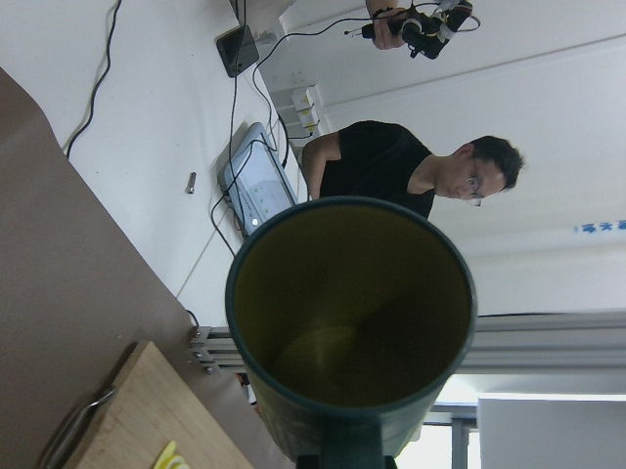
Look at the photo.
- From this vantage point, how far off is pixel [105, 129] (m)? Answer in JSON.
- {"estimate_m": 0.624}
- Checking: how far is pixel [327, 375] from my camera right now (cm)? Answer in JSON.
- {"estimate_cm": 19.6}
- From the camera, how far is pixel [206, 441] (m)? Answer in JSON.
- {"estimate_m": 0.568}
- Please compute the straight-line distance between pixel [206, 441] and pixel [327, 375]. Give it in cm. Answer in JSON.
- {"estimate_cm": 44.3}
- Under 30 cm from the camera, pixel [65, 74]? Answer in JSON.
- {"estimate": false}
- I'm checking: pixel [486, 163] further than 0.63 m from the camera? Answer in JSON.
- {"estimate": true}
